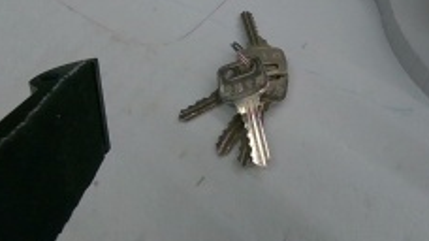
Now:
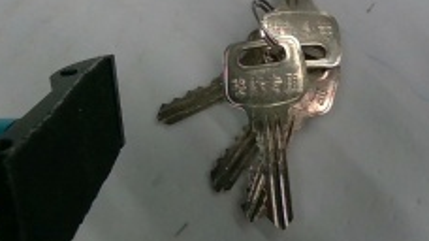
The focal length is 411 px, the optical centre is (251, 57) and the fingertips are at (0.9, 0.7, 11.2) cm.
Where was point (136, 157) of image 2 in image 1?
[166, 142]
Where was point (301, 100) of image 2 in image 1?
[267, 92]
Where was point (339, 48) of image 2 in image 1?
[286, 63]
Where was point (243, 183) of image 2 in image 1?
[236, 149]
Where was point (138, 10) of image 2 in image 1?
[161, 62]
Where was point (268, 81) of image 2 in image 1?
[244, 82]
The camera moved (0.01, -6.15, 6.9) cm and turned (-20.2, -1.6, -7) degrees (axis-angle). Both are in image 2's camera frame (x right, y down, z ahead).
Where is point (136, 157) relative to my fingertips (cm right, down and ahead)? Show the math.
Same point in image 1: (166, 142)
Lens distortion: small
Corrected for the turn = (166, 142) rotated by (20.2, 1.6, 7) degrees = (178, -14)
Shift in y = -14 - 157 = -171 px
Pixels from centre = -14 - 57 = -71 px
Depth = (focal length * move down - pixels from centre * move ahead) / shift = (411 * (-6.15) - (-71) * 6.9) / (-171) = (-2527.65 - (-489.9)) / (-171) = -2037.75 / (-171) = 11.9 cm
Right of the camera = (x - centre x) * depth / focal length = (136 - 251) * 11.9 / 411 = -3.3 cm
Down from the camera = (y - centre y) * depth / focal length = (157 - 57) * 11.9 / 411 = 2.9 cm
Offset = (right, down, depth) - fingertips = (-3.3, 2.9, 11.9) - (0.9, 0.7, 11.2) = (-4.2, 2.2, 0.7) cm
Between the fingers? no
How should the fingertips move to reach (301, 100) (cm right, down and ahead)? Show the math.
Same point in image 1: (267, 92)
Lens distortion: small
Corrected for the turn = (267, 92) rotated by (20.2, 1.6, 7) degrees = (284, -53)
Shift in y = -53 - 100 = -153 px
Pixels from centre = -53 - 57 = -110 px
Depth = (focal length * move down - pixels from centre * move ahead) / shift = (411 * (-6.15) - (-110) * 6.9) / (-153) = (-2527.65 - (-759)) / (-153) = -1768.65 / (-153) = 11.6 cm
Right of the camera = (x - centre x) * depth / focal length = (301 - 251) * 11.6 / 411 = 1.4 cm
Down from the camera = (y - centre y) * depth / focal length = (100 - 57) * 11.6 / 411 = 1.2 cm
Offset = (right, down, depth) - fingertips = (1.4, 1.2, 11.6) - (0.9, 0.7, 11.2) = (0.5, 0.5, 0.4) cm
Between the fingers? yes
